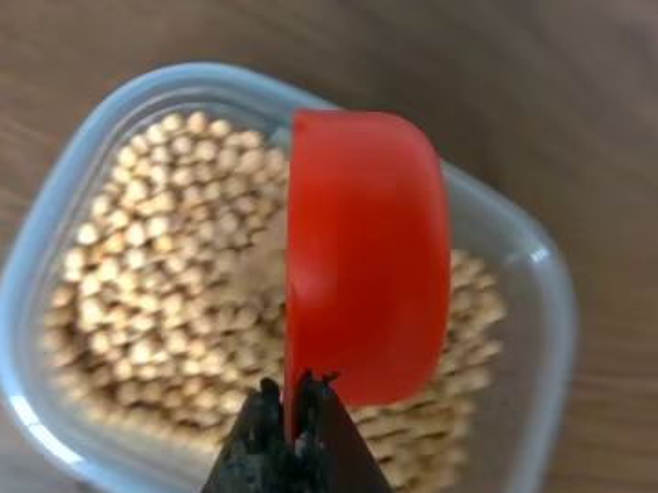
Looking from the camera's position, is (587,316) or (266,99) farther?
(587,316)

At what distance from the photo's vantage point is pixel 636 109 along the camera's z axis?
12.43 inches

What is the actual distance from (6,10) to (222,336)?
14.9 cm

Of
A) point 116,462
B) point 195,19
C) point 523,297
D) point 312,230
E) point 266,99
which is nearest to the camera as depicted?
point 312,230

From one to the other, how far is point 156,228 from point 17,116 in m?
0.088

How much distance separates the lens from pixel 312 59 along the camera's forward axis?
9.94 inches

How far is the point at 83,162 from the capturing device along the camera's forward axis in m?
0.147

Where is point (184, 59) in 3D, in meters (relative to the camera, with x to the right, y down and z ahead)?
(-0.058, -0.075, 0.232)

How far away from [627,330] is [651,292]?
0.025 m

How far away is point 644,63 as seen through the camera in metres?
0.321

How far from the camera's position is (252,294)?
18.3 cm

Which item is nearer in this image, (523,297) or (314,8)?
(523,297)

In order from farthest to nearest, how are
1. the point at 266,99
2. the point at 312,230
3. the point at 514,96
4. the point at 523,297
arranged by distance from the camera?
the point at 514,96, the point at 523,297, the point at 266,99, the point at 312,230

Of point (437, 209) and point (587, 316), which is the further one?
point (587, 316)

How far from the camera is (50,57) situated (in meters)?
0.214

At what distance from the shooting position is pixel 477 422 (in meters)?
0.200

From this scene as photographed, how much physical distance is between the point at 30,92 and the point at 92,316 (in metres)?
0.102

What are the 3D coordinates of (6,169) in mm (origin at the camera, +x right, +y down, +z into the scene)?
(-117, -28, 204)

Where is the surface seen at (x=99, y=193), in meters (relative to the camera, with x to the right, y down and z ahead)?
(-0.063, -0.015, 0.158)

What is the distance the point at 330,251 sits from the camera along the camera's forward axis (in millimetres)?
101

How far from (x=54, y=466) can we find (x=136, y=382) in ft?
0.212

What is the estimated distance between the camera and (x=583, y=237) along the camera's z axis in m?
0.294

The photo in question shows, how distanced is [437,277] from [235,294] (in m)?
0.087
